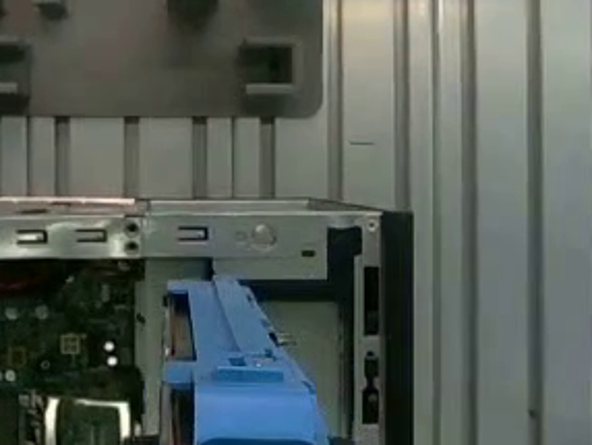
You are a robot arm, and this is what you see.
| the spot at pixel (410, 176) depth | 49.6 cm |
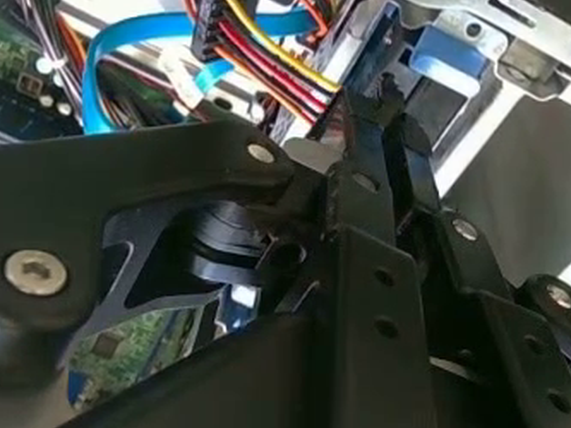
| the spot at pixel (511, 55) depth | 15.6 cm |
